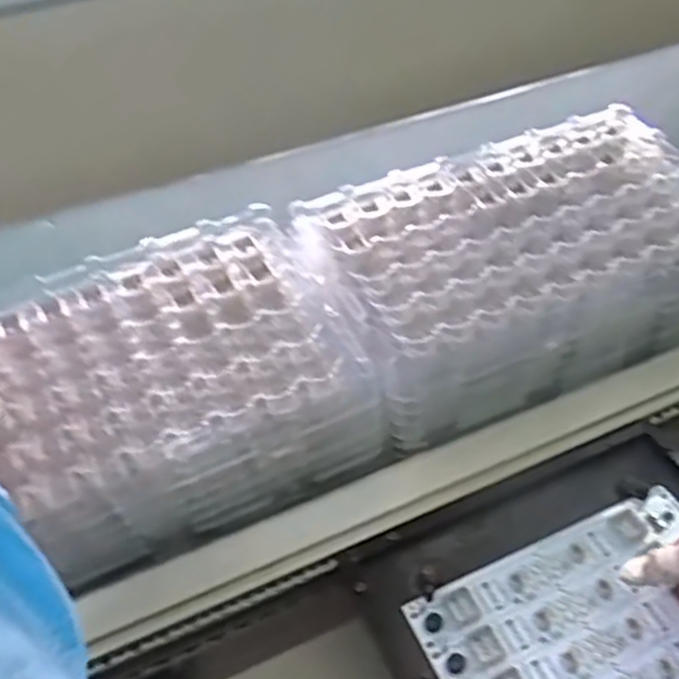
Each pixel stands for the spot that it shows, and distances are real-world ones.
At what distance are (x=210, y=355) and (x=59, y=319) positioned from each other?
12.0cm

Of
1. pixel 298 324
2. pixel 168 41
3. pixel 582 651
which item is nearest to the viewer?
pixel 582 651

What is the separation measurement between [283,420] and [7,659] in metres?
0.214

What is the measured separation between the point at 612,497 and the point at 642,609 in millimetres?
89

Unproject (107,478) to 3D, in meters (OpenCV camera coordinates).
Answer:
(-0.147, 0.088, 0.472)

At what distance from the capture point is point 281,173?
83.8 centimetres

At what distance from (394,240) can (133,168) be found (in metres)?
0.651

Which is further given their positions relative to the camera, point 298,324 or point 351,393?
point 298,324

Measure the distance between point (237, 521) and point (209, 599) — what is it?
57 millimetres

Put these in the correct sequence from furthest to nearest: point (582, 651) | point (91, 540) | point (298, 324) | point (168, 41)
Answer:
point (168, 41)
point (298, 324)
point (91, 540)
point (582, 651)

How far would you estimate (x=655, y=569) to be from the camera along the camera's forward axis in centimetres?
40.3

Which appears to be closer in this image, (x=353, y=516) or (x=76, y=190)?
(x=353, y=516)

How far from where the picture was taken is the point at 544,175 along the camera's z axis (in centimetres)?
63.2

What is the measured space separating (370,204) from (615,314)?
0.216 meters

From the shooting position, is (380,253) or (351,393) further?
(380,253)

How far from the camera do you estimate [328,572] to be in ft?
1.633

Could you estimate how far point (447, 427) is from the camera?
55.2cm

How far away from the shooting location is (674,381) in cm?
57.3

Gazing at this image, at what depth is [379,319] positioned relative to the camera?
54.0 centimetres

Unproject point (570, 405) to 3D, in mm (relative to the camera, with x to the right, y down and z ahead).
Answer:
(178, 51, 552)

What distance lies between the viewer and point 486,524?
506 millimetres

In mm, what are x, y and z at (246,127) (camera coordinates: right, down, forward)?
(-124, -284, 1044)

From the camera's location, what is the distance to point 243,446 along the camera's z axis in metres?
0.483
